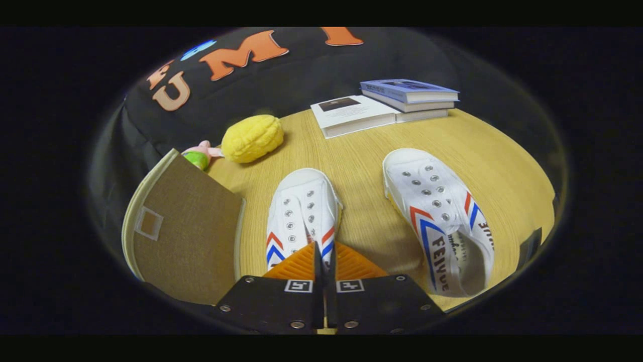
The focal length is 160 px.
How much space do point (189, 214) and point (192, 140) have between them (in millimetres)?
869

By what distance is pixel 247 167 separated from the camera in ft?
1.20

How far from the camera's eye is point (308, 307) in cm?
5.2

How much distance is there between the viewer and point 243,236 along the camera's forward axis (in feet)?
0.73

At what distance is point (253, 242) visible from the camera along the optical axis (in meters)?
0.21

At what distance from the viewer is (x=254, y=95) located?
0.57 metres

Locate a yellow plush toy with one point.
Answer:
(252, 138)

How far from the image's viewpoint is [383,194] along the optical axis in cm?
19.7

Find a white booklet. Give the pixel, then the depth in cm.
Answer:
(351, 114), 32.8 cm

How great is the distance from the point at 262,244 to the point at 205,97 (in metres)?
0.82

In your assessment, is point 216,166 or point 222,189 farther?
point 216,166

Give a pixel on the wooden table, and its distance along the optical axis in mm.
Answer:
(366, 166), 239 mm

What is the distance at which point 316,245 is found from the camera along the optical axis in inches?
5.10

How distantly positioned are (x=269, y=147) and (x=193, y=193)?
0.22 meters

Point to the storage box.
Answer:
(186, 236)

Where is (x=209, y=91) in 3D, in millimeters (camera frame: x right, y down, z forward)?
(-546, -517, 483)

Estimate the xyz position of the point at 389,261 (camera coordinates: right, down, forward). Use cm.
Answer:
(6.3, 8.5, 14.0)

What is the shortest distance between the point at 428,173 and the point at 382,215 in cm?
7.5

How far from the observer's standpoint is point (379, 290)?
6.2 cm

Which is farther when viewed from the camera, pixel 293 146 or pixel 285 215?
pixel 293 146

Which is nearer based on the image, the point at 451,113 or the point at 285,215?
the point at 285,215
